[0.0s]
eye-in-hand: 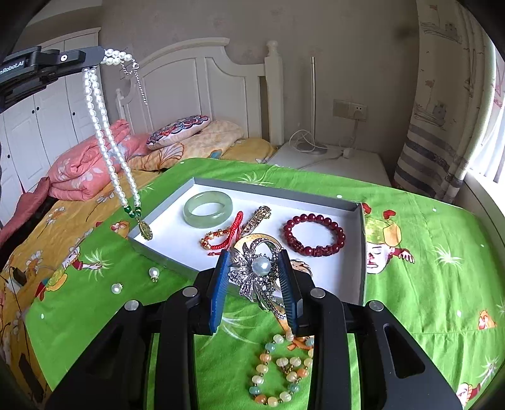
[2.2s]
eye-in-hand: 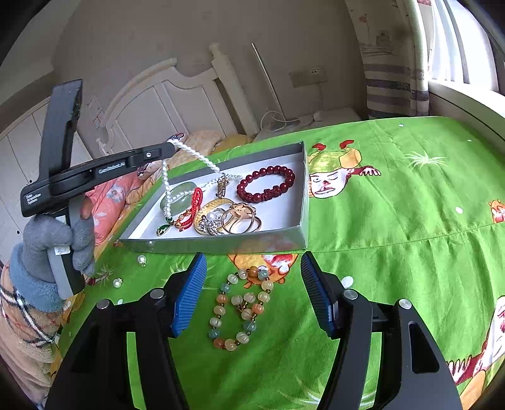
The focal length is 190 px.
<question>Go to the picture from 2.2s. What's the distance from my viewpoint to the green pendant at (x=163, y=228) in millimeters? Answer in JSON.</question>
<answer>{"estimate_mm": 288}</answer>
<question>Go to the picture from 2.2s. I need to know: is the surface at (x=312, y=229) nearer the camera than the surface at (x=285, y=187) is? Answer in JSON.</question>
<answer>{"estimate": true}</answer>
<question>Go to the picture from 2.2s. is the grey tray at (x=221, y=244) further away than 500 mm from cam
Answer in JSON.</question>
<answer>{"estimate": false}</answer>
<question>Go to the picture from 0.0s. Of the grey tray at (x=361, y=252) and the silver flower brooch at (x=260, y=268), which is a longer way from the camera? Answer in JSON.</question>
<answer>{"estimate": "grey tray"}</answer>
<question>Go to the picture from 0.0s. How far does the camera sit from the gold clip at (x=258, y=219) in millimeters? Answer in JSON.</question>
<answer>{"estimate_mm": 277}</answer>
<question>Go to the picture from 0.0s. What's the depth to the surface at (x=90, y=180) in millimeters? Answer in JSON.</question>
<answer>{"estimate_mm": 714}</answer>
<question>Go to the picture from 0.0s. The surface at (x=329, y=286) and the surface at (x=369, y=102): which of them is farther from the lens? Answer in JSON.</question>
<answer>{"estimate": "surface at (x=369, y=102)"}</answer>
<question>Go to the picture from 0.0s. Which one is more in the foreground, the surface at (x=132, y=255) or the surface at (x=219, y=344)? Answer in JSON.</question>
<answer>{"estimate": "surface at (x=219, y=344)"}</answer>
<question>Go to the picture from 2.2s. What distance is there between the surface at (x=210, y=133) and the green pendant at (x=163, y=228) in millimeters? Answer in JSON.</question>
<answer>{"estimate_mm": 905}</answer>
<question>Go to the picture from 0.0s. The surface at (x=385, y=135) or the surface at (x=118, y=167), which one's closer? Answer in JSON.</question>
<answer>{"estimate": "surface at (x=385, y=135)"}</answer>
